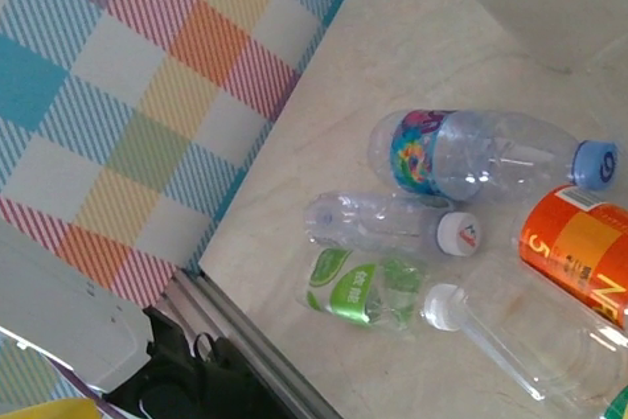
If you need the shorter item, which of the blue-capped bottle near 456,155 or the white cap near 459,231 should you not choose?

The blue-capped bottle.

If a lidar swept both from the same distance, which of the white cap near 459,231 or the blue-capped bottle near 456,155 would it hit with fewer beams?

The white cap.

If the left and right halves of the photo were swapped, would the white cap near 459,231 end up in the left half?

Yes.

